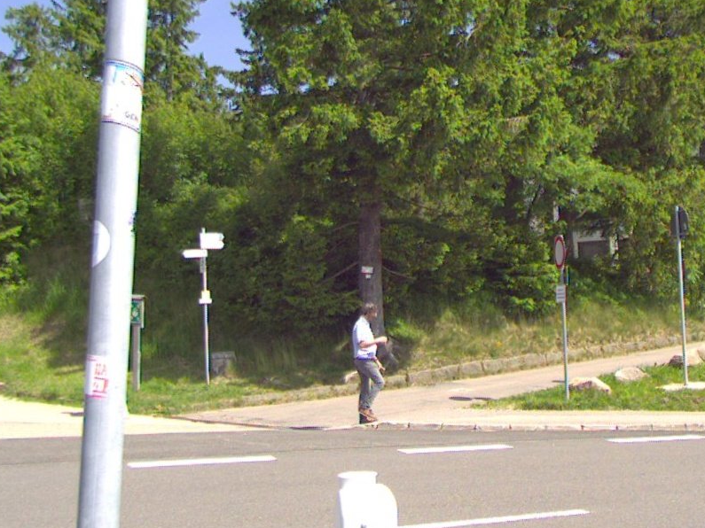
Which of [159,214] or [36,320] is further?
[159,214]

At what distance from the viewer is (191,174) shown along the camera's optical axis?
92.9ft

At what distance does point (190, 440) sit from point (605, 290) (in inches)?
638

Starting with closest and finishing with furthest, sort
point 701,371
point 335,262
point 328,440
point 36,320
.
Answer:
point 328,440, point 701,371, point 335,262, point 36,320

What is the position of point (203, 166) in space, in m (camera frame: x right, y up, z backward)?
(-4.83, 3.03, -28.70)

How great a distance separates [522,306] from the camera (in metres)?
21.9

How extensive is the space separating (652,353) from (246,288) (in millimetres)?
9937

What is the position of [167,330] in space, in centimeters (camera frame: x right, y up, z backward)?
(-452, -157, -2150)

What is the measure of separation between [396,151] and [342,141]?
143cm

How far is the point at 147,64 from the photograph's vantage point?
4.32 ft

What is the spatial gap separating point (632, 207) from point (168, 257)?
1240 centimetres

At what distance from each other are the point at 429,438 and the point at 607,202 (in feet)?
54.4

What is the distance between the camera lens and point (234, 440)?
1011cm

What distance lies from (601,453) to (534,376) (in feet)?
26.9

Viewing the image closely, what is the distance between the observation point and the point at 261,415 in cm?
1490

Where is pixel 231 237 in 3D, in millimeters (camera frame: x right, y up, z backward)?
(-3272, 686, -23877)

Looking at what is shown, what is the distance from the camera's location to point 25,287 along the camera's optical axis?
23782 mm

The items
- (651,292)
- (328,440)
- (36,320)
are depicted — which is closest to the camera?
(328,440)

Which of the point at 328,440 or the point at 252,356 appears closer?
the point at 328,440

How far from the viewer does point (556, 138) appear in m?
22.2

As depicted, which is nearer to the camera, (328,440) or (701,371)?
(328,440)

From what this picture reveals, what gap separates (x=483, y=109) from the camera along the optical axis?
644 inches

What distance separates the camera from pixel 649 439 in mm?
10211
